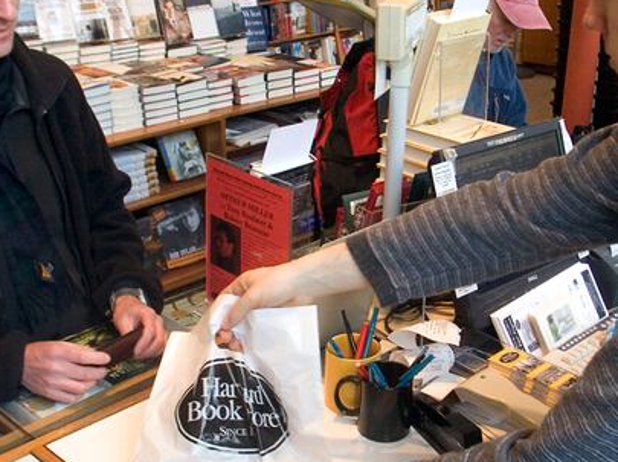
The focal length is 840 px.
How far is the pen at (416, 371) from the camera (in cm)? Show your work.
Opposite edges: (429, 352), (400, 388)
Physical size across the line of sight ≈ 6.8 cm
Size in pixels = √((429 - 400)² + (388 - 352)²) = 46 px
Depth = focal length · physical size / size in pixels = 840 · 6.8 / 46 = 124.2 cm
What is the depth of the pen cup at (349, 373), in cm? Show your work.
Opposite edges: (359, 333), (330, 410)
Physical size across the line of sight ≈ 12.7 cm
Size in pixels = √((359 - 330)² + (410 - 333)²) = 82 px
Depth = focal length · physical size / size in pixels = 840 · 12.7 / 82 = 130.1 cm
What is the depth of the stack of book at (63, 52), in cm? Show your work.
Opposite edges: (42, 50), (80, 50)
Physical size across the line of sight ≈ 15.4 cm
Size in pixels = 80 - 42 = 38 px
Depth = focal length · physical size / size in pixels = 840 · 15.4 / 38 = 340.4 cm
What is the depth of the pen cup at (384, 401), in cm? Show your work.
Opposite edges: (389, 361), (381, 443)
Physical size across the line of sight ≈ 12.1 cm
Size in pixels = √((389 - 381)² + (443 - 361)²) = 82 px
Depth = focal length · physical size / size in pixels = 840 · 12.1 / 82 = 124.0 cm
